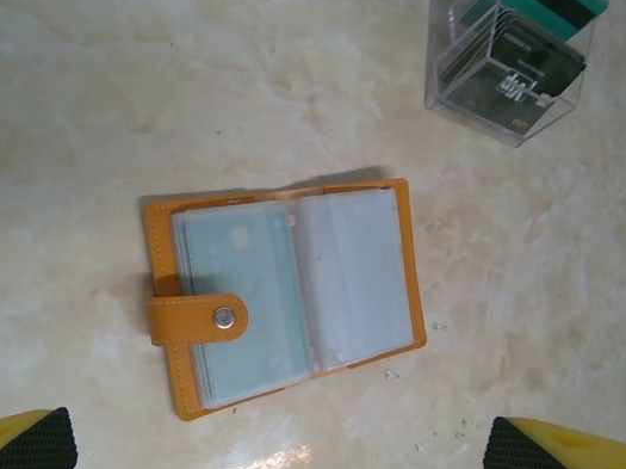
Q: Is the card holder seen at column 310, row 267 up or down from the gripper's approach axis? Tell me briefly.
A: Move the gripper down.
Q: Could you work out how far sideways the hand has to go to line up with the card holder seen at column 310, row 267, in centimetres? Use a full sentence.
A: With respect to the gripper tips, the lateral displacement of the card holder seen at column 310, row 267 is 1.6 cm right.
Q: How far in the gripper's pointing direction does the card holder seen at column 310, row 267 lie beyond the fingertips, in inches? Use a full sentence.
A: The card holder seen at column 310, row 267 lies ahead of the gripper tips, along the gripper axis, by 6.1 in.
